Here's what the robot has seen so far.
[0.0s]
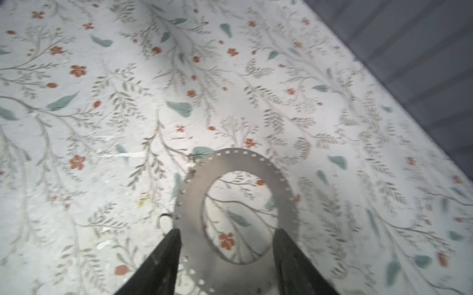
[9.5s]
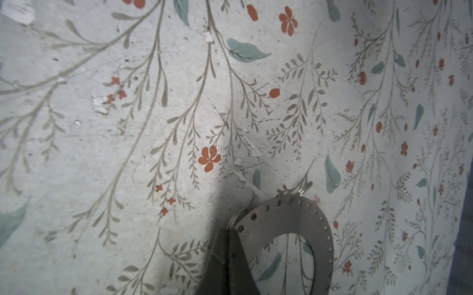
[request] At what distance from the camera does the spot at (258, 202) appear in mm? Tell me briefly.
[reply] Somewhere near 118 millimetres.
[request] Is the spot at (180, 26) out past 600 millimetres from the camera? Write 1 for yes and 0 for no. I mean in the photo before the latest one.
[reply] 0
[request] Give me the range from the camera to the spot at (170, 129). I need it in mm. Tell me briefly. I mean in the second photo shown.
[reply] Somewhere near 91 millimetres.
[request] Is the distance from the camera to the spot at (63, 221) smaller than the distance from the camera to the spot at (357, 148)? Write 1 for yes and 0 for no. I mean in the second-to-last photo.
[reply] 1
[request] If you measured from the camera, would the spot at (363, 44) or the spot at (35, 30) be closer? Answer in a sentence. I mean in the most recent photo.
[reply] The spot at (35, 30) is nearer.
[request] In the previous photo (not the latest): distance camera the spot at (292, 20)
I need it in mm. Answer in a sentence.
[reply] The spot at (292, 20) sits about 324 millimetres away.
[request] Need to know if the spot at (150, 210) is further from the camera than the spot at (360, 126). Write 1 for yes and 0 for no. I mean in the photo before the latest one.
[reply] 0
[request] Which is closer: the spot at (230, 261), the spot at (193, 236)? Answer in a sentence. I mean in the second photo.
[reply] It's the spot at (230, 261).
